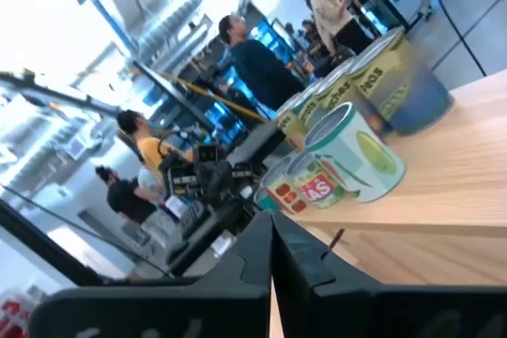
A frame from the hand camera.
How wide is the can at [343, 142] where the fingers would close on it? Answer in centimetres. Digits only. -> 5.5
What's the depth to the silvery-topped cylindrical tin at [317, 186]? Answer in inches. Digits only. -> 13.9
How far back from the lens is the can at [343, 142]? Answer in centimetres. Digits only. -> 28.1
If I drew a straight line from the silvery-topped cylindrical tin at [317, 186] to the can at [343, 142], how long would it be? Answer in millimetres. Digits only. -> 85
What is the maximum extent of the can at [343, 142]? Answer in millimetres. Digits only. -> 101
